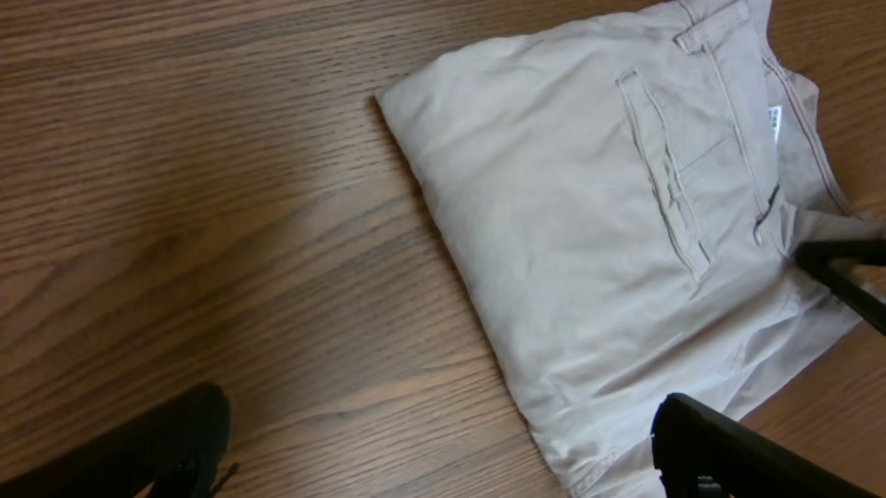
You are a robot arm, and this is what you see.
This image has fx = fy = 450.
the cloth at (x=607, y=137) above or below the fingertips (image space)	Above
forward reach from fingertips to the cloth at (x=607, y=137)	21.7 centimetres
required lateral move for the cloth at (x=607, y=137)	Right
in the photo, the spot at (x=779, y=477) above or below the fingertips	Below
